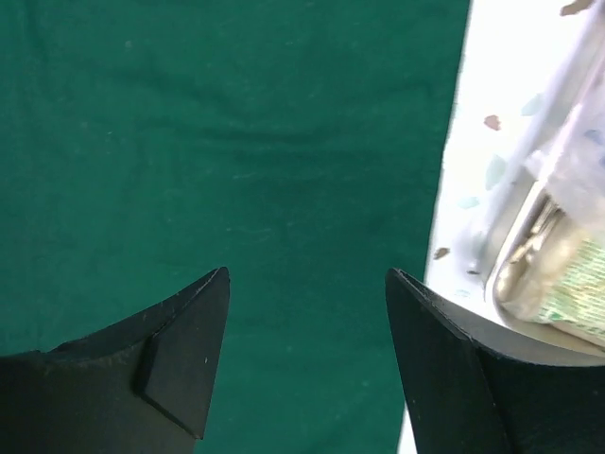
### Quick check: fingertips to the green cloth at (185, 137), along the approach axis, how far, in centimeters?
Estimated 13 cm.

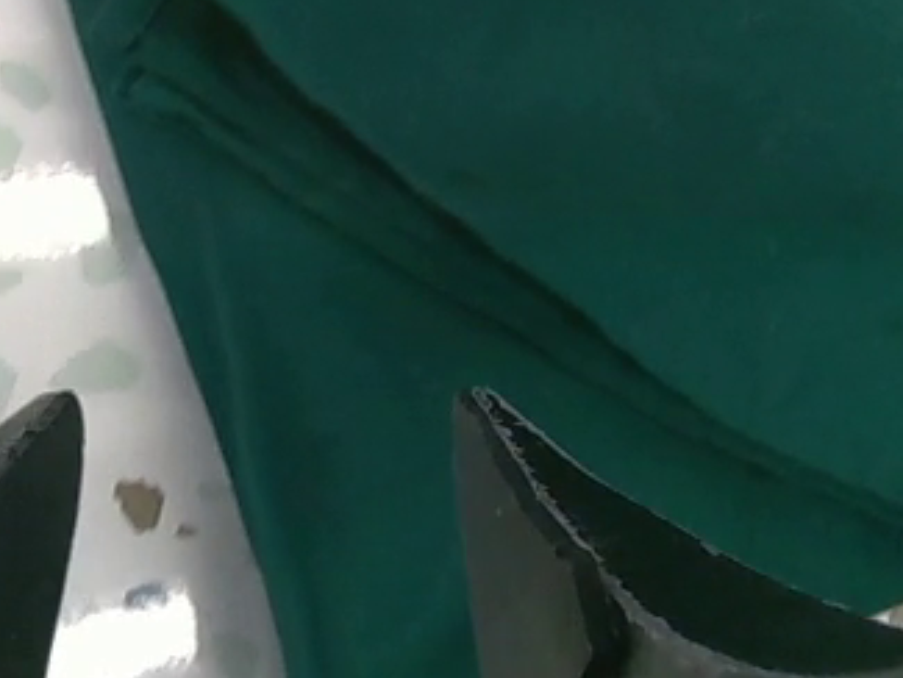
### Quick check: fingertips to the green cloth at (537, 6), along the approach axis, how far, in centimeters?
Estimated 14 cm.

